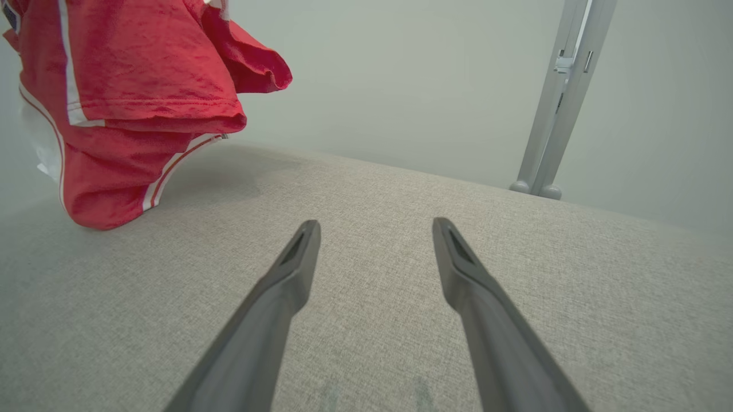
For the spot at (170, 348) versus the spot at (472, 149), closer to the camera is the spot at (170, 348).
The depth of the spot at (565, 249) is 24.3 cm.
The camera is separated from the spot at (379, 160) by 77.5 cm.
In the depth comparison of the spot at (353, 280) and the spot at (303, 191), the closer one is the spot at (353, 280).
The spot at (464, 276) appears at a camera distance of 8.0 cm.
